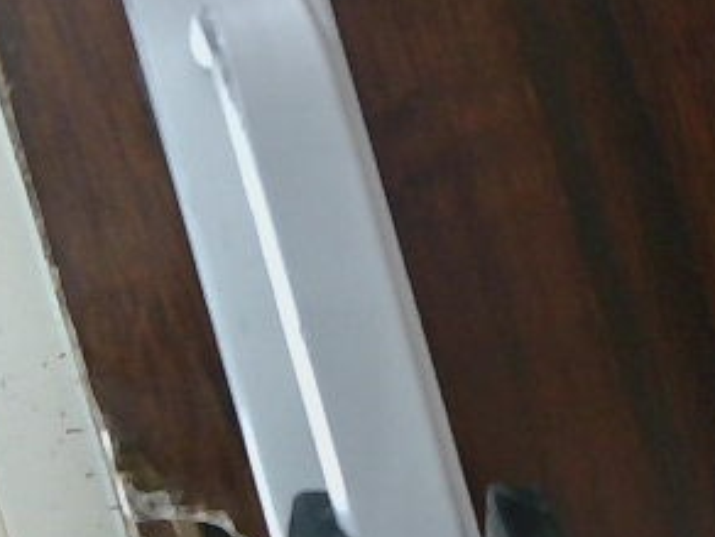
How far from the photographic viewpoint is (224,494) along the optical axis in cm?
16.7

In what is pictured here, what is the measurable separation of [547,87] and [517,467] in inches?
5.60

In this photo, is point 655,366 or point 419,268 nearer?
point 419,268

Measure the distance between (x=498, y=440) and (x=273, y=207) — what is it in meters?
0.062

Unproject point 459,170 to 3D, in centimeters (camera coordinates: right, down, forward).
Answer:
(1.6, -1.5, 17.6)

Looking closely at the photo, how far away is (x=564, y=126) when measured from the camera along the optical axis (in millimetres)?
295

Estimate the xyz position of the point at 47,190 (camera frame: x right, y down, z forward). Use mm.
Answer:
(-45, -11, 166)

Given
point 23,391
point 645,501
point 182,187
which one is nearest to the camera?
point 182,187

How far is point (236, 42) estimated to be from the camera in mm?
137

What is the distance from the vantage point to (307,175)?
0.449ft

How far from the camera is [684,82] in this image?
29.9 centimetres

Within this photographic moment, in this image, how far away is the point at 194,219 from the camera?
0.522 feet

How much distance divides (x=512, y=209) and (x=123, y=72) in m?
0.062

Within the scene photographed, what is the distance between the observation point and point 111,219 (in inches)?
6.54

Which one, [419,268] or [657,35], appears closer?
[419,268]

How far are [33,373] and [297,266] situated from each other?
16.3 centimetres

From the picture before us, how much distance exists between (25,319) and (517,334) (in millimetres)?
147

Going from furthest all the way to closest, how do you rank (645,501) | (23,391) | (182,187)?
(23,391)
(645,501)
(182,187)

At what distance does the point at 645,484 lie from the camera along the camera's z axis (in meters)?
0.185

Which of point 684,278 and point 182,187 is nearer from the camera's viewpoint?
point 182,187

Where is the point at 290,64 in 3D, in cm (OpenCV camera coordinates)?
(-0.8, -2.5, 13.8)

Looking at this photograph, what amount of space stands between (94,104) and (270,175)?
4.3 centimetres

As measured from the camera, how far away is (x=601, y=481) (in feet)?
0.598
